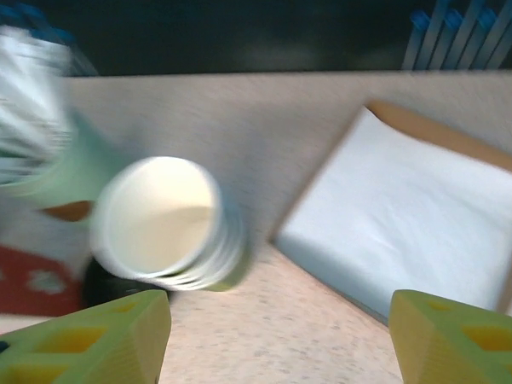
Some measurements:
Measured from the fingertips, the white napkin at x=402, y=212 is three hundred eight millimetres away.
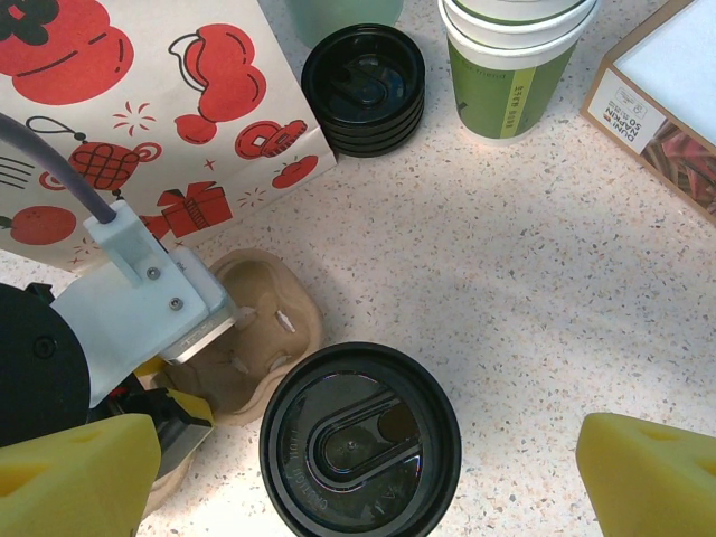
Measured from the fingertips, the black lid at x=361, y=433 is ninety-three millimetres away.
